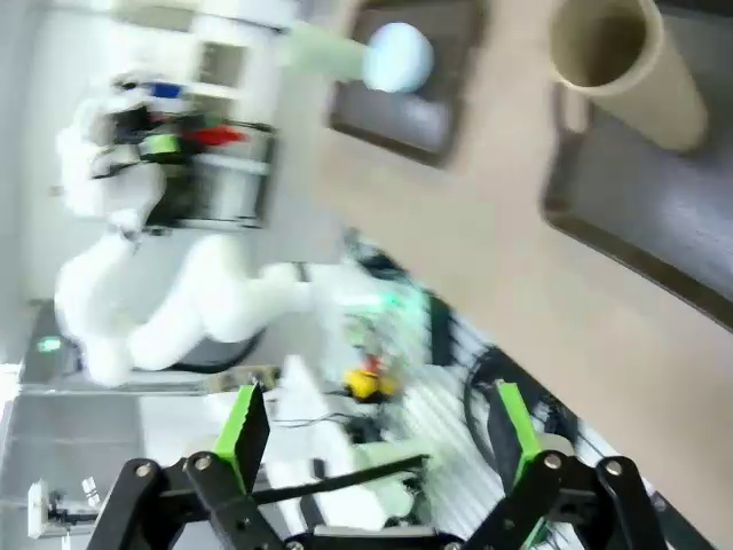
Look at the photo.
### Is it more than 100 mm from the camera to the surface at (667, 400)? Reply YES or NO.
YES

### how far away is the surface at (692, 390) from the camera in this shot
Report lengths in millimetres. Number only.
277

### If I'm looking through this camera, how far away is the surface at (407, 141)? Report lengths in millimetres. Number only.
626

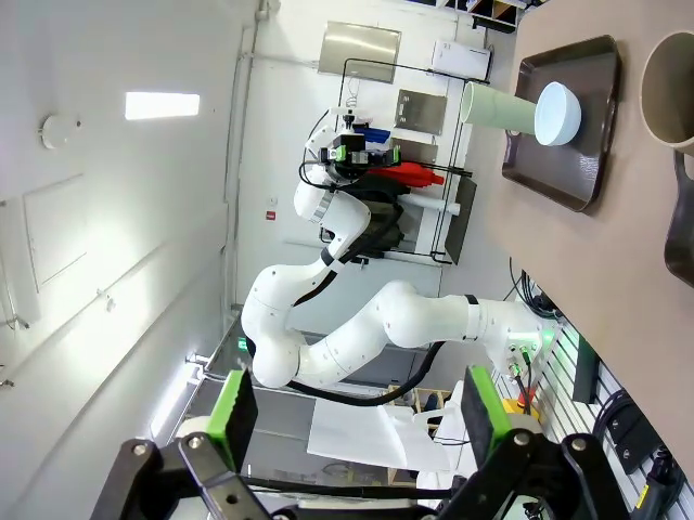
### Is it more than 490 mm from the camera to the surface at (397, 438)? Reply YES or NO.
YES

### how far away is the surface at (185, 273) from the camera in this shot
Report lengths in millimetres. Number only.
3237

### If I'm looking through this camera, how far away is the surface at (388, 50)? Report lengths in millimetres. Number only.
3751

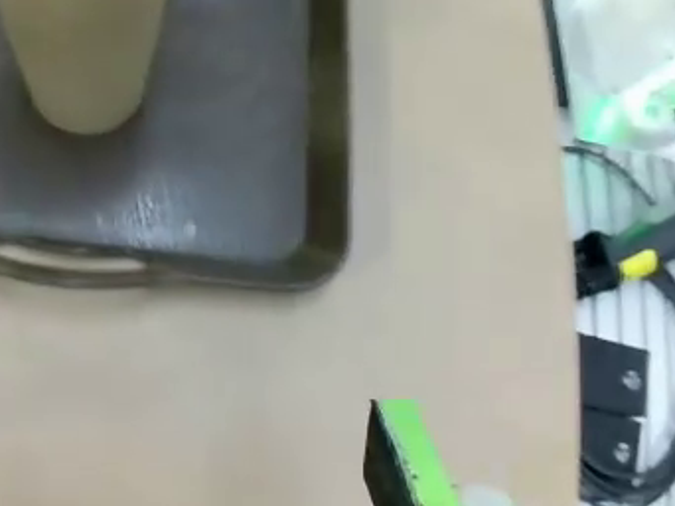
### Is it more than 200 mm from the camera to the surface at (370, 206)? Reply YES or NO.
YES

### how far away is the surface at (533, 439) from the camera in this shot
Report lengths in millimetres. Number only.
403

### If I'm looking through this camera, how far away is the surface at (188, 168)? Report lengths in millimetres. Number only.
381

